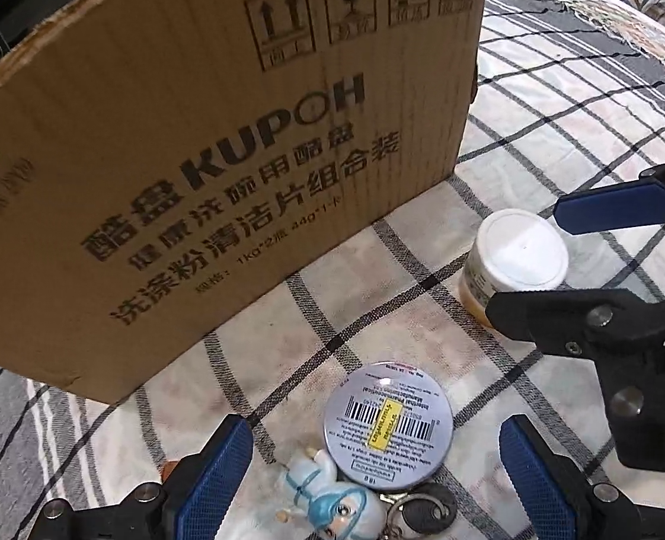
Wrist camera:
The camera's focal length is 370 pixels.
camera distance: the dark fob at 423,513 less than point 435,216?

yes

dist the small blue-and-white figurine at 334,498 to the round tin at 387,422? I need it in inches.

approximately 1.4 inches

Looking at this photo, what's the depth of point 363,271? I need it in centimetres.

approximately 17.7 centimetres

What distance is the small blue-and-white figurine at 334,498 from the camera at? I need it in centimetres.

approximately 10.8 centimetres

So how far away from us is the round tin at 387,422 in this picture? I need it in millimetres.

approximately 123 millimetres

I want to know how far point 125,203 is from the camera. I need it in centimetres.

approximately 9.4 centimetres

